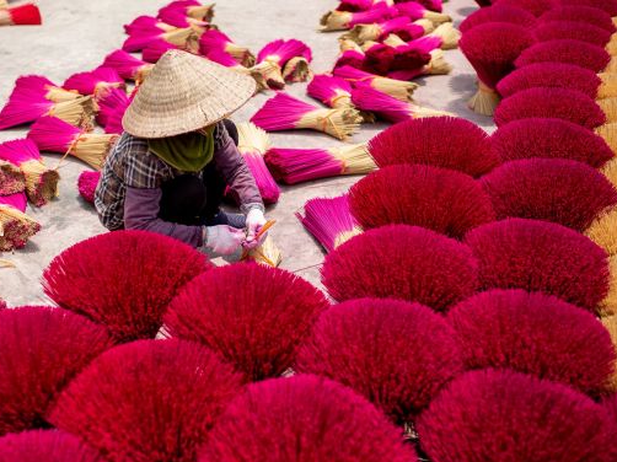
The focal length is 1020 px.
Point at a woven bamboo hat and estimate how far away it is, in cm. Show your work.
Position in the image: (184, 96)
Endpoints: (123, 117), (250, 76)
Size in pixels = √((250 - 123)² + (117 - 76)²) = 133 px
Real size ≈ 38.0 cm
Distance = focal length × real size / size in pixels = 1020 × 38.0 / 133 = 291.4 cm
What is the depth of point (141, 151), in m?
3.031
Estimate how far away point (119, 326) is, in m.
2.370
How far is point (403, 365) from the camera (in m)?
2.141
